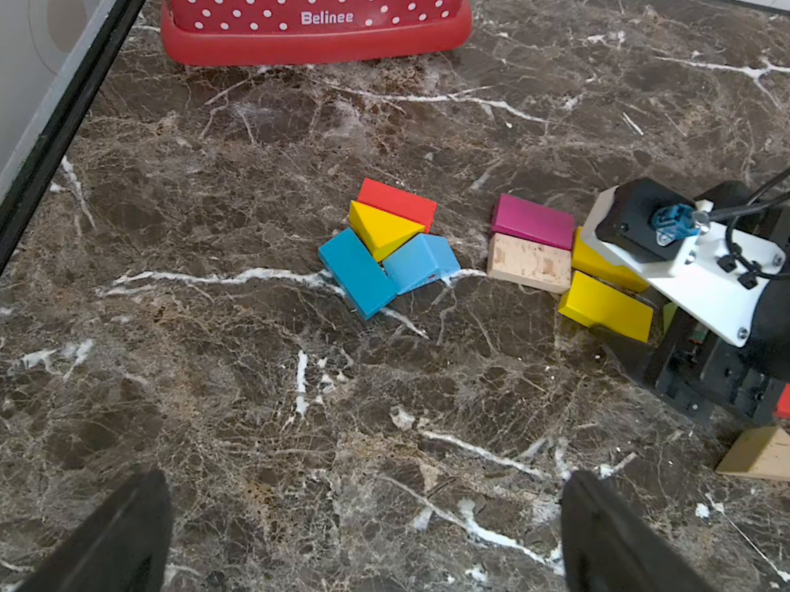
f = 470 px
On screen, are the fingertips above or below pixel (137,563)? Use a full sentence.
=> The fingertips appear above pixel (137,563) in the picture.
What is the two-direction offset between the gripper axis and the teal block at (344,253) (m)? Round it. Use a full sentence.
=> To center the teal block at (344,253) on the tool axis, the gripper moves 0.01 m left and 0.08 m down.
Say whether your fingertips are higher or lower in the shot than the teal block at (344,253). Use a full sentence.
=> In the shot, the fingertips appear lower than the teal block at (344,253).
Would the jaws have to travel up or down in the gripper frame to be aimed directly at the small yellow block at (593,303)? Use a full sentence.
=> For pointing at the small yellow block at (593,303), the required vertical shift in the gripper's frame is down.
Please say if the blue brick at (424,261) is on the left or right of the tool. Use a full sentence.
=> With respect to the fingers, the blue brick at (424,261) is located on the right.
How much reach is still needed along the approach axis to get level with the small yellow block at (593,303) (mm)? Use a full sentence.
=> Along where the gripper points, the separation between its tips and the small yellow block at (593,303) is 223 mm.
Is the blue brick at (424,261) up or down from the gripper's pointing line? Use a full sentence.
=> For pointing at the blue brick at (424,261), the required vertical shift in the tool frame is down.
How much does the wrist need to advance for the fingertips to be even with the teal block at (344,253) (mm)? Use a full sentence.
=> The remaining forward travel before the fingers are even with the teal block at (344,253) is 241 mm.
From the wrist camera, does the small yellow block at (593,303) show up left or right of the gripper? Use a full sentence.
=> In this image, the small yellow block at (593,303) sits on the gripper's right.
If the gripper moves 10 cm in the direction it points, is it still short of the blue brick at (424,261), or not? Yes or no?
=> yes
